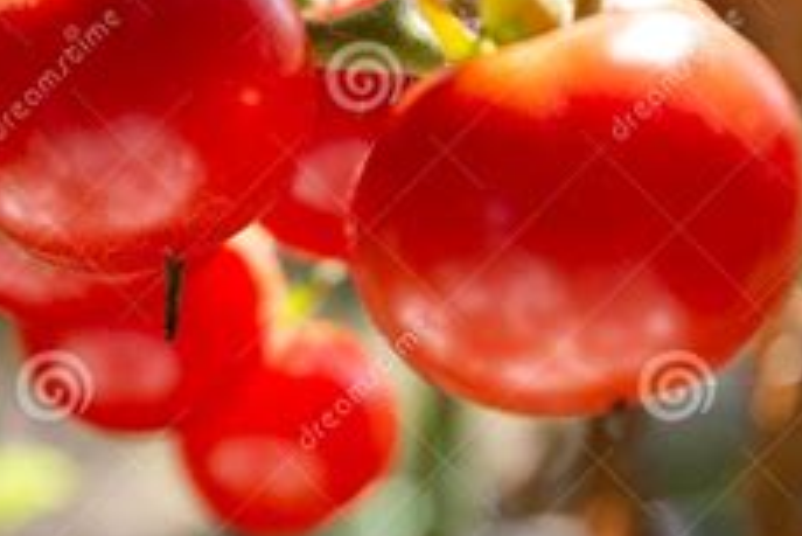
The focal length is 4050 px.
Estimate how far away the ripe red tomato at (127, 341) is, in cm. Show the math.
Endpoints: (23, 390), (285, 284)
True span ≈ 3.0 cm
Apparent span = √((285 − 23)² + (390 − 284)²) = 283 px
Depth = focal length × true span ÷ apparent span = 4050 × 3.0 ÷ 283 = 42.9 cm
